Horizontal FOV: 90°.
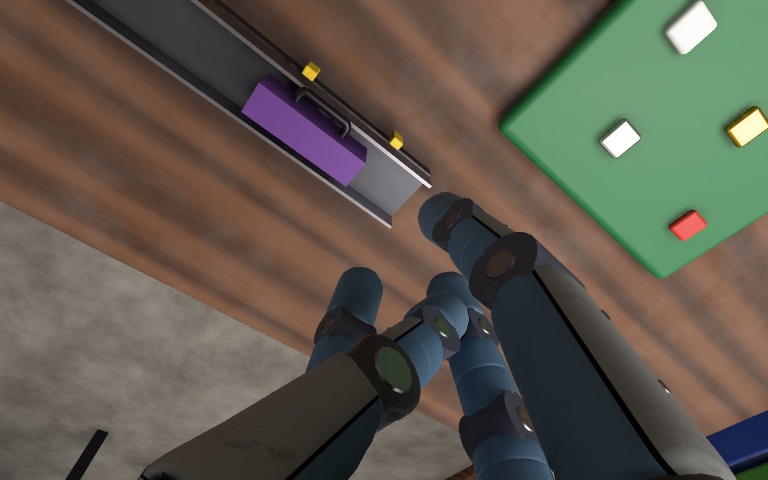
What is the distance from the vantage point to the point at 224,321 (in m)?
1.40

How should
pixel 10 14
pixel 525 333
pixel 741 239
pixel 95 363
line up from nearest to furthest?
pixel 525 333
pixel 10 14
pixel 741 239
pixel 95 363

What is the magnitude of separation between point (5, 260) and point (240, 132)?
4.836ft

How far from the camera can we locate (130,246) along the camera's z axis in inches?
13.40

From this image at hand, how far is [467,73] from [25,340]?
1.90 metres

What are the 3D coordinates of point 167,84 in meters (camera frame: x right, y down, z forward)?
(-0.148, -0.107, 0.266)

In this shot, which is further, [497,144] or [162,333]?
[162,333]

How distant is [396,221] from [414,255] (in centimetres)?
3.9

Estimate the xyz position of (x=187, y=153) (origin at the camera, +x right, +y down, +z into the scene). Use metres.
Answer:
(-0.149, -0.065, 0.293)

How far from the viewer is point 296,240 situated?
33.7 centimetres

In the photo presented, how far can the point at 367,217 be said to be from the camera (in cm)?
32.4

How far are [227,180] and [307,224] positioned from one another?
71 mm

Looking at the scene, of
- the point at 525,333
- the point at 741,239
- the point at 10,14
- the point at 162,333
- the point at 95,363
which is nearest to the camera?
the point at 525,333

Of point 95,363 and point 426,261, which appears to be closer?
point 426,261

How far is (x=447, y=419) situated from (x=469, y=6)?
445 millimetres

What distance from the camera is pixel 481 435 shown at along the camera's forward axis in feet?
0.36

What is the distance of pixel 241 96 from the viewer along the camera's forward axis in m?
0.26

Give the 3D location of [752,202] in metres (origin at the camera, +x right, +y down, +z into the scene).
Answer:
(0.286, -0.029, 0.301)

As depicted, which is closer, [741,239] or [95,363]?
[741,239]

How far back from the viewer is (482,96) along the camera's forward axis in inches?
10.64

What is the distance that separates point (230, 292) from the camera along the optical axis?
0.37m

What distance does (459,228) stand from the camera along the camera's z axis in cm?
10.4

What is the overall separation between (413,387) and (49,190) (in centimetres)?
36.3
